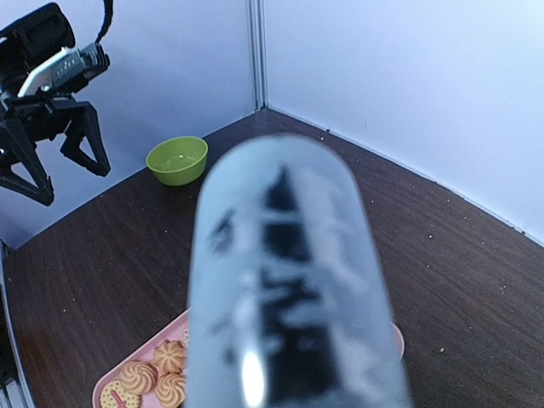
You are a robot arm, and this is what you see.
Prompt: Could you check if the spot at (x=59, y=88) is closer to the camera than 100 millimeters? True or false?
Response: False.

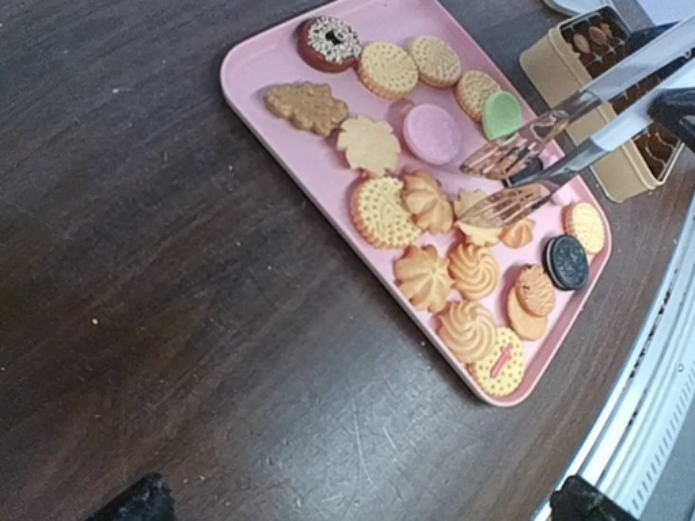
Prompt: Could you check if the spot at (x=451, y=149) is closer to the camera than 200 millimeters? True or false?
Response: False.

